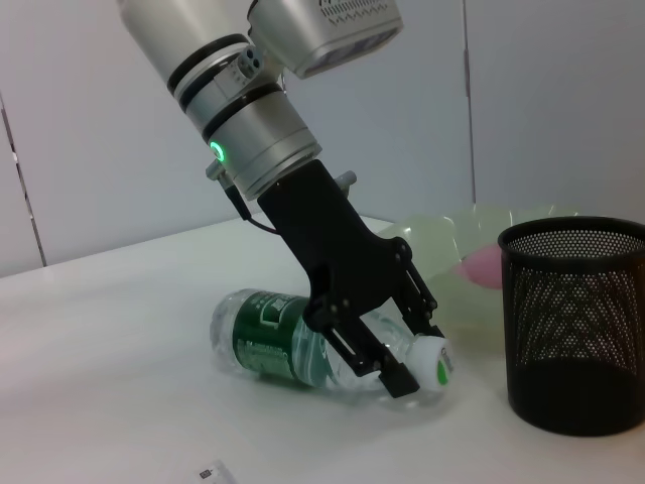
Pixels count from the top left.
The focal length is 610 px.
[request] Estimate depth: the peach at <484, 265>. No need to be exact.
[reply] 482 mm.
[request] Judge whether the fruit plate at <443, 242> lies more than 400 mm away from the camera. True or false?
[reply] True.
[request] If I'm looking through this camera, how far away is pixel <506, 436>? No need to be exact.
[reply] 347 mm.
